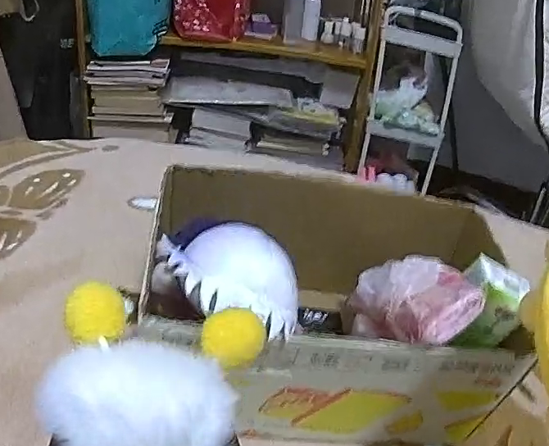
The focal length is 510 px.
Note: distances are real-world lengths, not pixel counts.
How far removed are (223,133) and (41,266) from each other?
2.929ft

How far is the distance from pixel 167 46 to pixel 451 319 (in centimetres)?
106.5

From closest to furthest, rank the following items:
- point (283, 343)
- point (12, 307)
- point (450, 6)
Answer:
point (283, 343)
point (12, 307)
point (450, 6)

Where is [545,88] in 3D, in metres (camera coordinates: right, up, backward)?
(0.500, 0.252, -0.798)

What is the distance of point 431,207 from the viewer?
379 mm

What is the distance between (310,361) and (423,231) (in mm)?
181

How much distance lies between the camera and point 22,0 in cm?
103.9

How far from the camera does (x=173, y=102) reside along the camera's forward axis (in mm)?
1190

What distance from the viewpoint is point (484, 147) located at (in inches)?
59.63

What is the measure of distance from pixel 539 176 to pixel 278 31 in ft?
3.293

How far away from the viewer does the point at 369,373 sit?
26.6 centimetres

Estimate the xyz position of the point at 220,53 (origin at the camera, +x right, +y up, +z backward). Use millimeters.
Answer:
(-114, 410, -1177)

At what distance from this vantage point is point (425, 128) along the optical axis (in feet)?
3.815

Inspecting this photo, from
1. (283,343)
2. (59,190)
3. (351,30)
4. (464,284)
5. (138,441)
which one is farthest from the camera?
(351,30)

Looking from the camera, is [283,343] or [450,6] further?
[450,6]

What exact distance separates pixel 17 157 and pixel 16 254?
25.0 cm

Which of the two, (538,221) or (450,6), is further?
(538,221)

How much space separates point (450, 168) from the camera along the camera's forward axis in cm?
154.8

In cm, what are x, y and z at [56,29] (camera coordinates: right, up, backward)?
(-50.4, 49.8, -110.4)

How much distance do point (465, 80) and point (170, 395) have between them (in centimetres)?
149.6

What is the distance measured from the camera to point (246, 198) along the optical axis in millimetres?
363

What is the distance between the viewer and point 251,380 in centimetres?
26.5

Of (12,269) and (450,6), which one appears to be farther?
(450,6)
